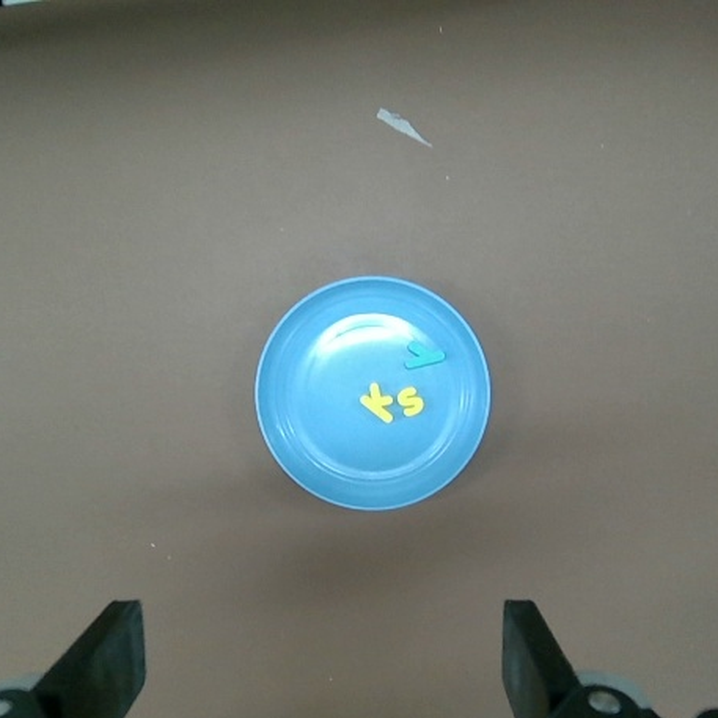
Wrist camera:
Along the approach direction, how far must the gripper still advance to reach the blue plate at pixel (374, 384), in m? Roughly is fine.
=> It's 0.37 metres.
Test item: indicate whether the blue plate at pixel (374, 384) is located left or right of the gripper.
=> That's right.
